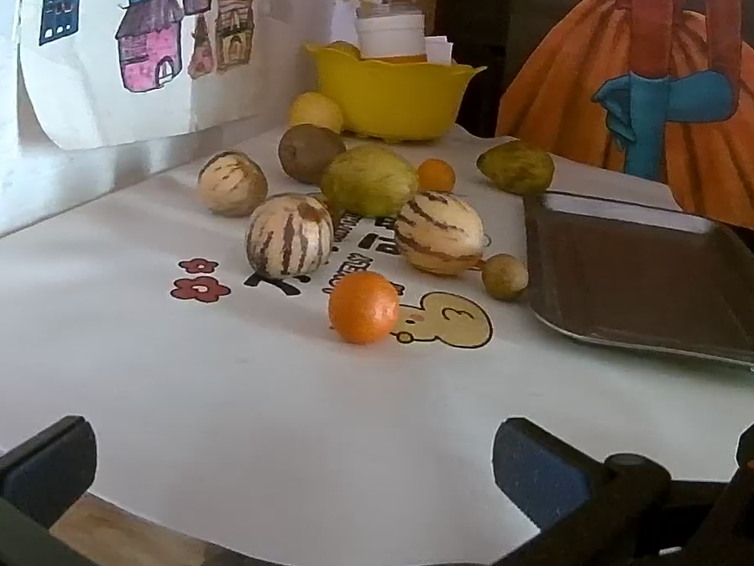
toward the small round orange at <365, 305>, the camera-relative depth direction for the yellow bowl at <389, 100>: closer
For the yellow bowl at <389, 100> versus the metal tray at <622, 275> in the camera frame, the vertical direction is up.
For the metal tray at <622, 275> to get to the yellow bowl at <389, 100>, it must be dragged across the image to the left.
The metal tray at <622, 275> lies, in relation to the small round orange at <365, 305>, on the right side of it in the image.
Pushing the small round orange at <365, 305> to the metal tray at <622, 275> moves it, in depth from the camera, farther
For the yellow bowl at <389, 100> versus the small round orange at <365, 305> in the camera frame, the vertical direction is up.
